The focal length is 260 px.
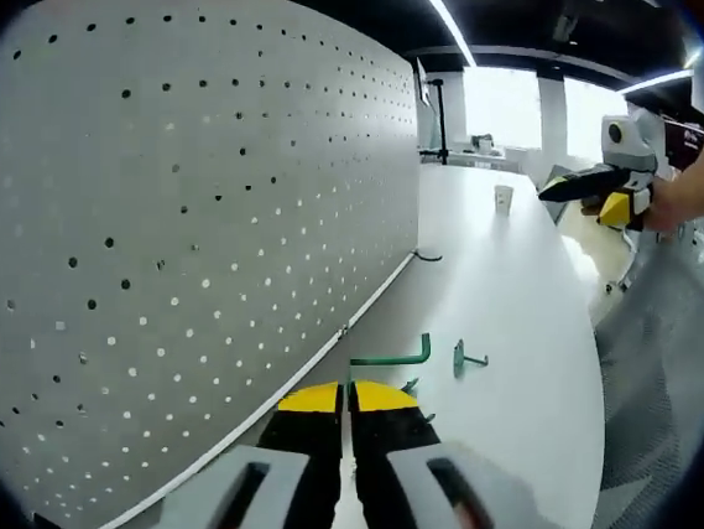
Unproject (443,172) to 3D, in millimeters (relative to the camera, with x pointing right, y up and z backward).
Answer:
(569, 561, -1478)

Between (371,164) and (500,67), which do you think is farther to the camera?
(500,67)

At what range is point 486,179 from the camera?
4.271 ft

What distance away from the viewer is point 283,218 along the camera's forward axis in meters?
0.21

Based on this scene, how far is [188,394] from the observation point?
0.15 meters

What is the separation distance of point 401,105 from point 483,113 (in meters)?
5.04

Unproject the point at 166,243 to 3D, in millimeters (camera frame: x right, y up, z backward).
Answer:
(-109, 12, -126)

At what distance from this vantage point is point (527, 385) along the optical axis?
0.22 meters

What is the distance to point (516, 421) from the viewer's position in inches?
7.25

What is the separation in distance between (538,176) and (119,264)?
5592 mm

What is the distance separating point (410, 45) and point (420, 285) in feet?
16.13

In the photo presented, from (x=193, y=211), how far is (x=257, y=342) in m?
0.12

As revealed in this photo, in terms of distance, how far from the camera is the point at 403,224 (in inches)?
17.51

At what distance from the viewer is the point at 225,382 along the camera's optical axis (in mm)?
182

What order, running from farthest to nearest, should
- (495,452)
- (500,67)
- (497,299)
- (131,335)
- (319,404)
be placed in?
1. (500,67)
2. (497,299)
3. (495,452)
4. (131,335)
5. (319,404)

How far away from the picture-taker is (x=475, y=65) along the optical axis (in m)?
3.48

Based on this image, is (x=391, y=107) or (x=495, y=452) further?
(x=391, y=107)

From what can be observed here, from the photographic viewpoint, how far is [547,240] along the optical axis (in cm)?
53.2

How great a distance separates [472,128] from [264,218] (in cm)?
528.4

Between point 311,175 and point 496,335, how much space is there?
0.29m

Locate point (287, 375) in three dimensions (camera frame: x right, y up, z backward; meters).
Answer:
(-0.066, -0.117, -0.251)

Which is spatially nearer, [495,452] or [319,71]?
[495,452]

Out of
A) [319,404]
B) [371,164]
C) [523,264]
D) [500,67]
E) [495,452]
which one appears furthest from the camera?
[500,67]
